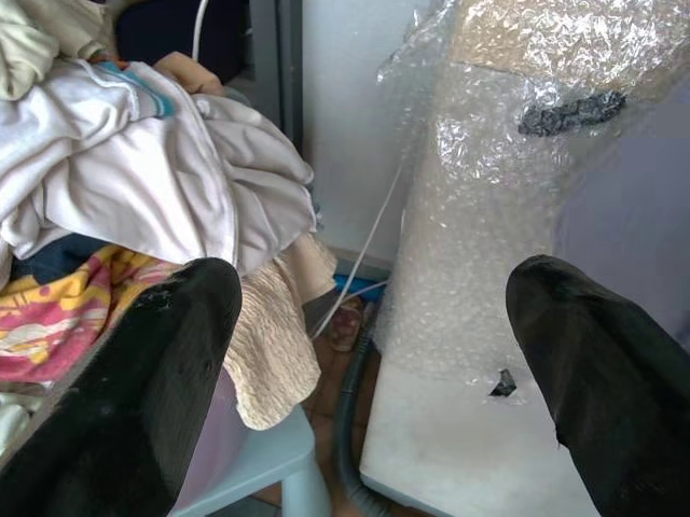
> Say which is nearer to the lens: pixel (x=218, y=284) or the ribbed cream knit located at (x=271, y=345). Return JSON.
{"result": "pixel (x=218, y=284)"}
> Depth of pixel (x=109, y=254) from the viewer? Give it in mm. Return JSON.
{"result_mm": 297}
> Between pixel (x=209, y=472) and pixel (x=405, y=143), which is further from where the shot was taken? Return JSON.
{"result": "pixel (x=209, y=472)"}
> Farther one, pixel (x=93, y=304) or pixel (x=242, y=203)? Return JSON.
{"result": "pixel (x=242, y=203)"}
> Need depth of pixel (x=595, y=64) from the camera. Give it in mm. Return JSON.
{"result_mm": 242}
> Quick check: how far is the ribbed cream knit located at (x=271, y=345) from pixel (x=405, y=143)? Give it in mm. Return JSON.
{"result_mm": 202}
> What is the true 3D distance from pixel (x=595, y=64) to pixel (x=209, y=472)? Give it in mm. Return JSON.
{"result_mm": 521}
